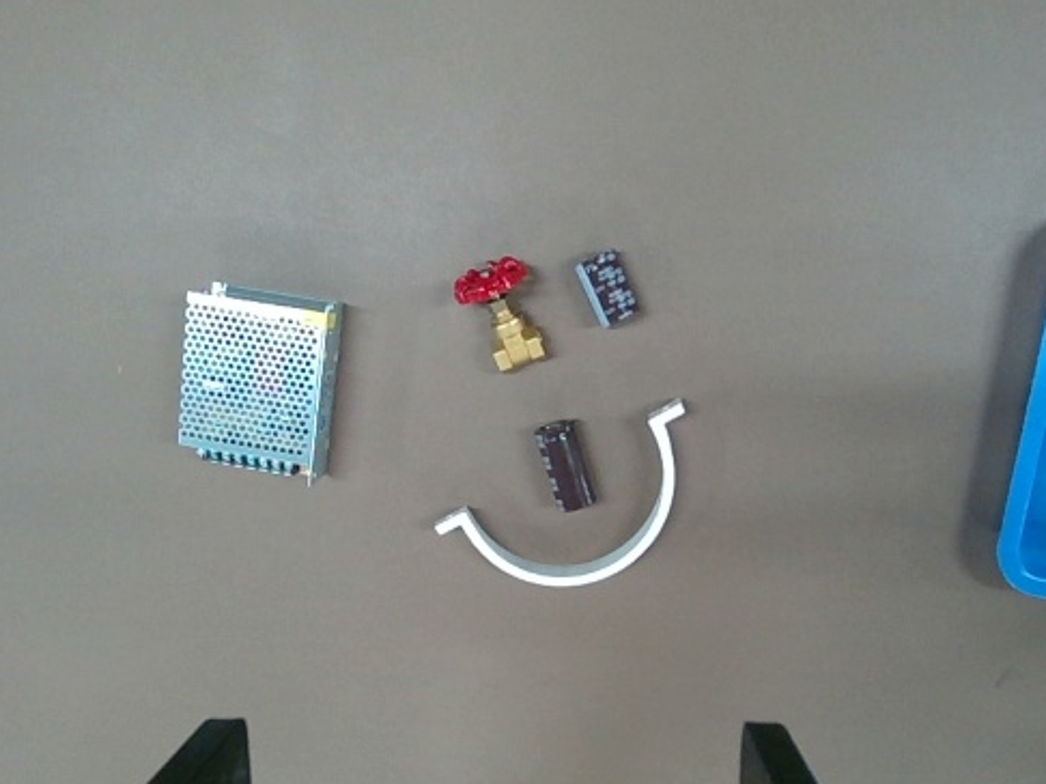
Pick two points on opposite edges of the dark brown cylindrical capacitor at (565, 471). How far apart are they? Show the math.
Actual size ≈ 6.3 cm
Endpoints: (553, 423), (576, 509)
Apparent size = √((576 − 553)² + (509 − 423)²) = 89 px
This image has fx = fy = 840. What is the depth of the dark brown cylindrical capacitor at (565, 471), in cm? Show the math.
Depth = focal length × actual size / apparent size = 840 × 6.3 / 89 = 59.5 cm
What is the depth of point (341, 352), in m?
0.610
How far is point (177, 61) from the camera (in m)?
0.575
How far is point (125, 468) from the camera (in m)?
0.639
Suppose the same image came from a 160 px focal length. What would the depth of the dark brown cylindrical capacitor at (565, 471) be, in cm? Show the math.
Depth = focal length × actual size / apparent size = 160 × 6.3 / 89 = 11.3 cm
